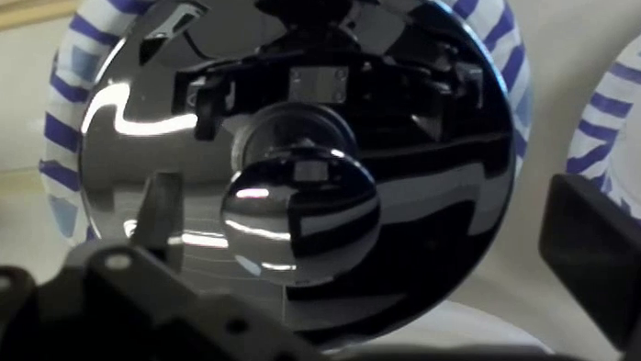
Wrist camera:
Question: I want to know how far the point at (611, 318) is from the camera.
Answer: approximately 0.142 metres

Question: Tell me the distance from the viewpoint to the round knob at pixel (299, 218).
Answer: approximately 0.181 metres

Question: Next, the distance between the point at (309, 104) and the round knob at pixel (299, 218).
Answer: approximately 0.033 metres

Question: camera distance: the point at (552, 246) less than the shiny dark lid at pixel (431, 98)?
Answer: yes

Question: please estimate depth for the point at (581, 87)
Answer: approximately 0.248 metres

